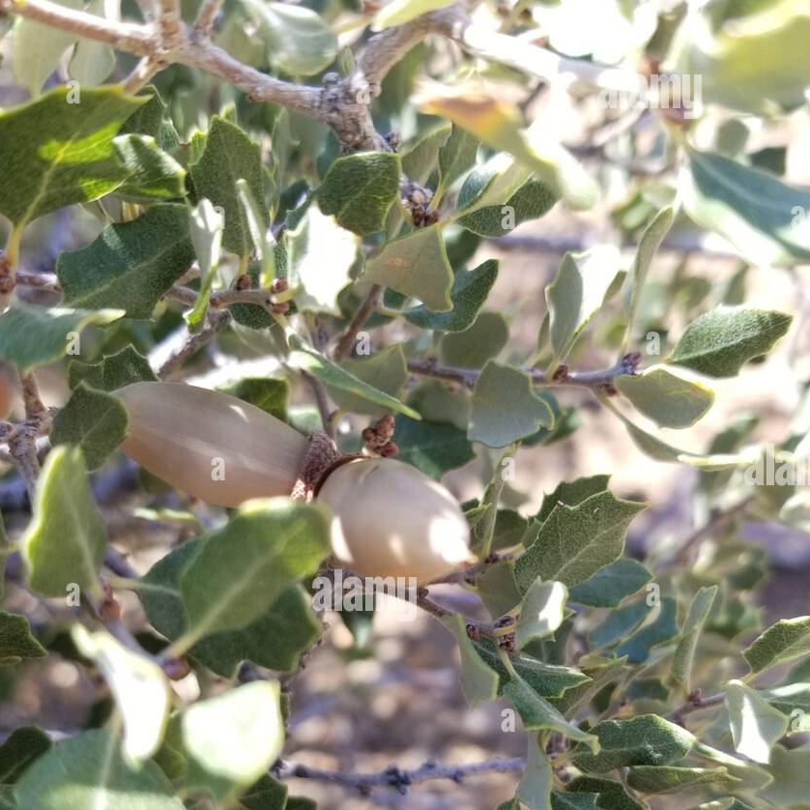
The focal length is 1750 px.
[request] Determine whether the acorn at pixel 274,466 is located at a distance greater than 130mm from the camera.
[reply] No.
[request] Calculate the distance from the acorn at pixel 274,466 to the spot at 520,403. A rough figure will do.
[reply] Approximately 16mm.
[request] Depth to the spot at 520,403, please. A rough figure will do.
[reply] It's roughly 103mm from the lens.
[request] When you look at this photo, can you tell me which of the two, the spot at 656,619 or the spot at 233,607, is positioned farther away from the camera that took it?
[reply] The spot at 656,619 is the more distant one.
[request] What's the distance from my viewpoint to the spot at 209,446? A rough figure will do.
[reply] It's roughly 95mm from the lens.
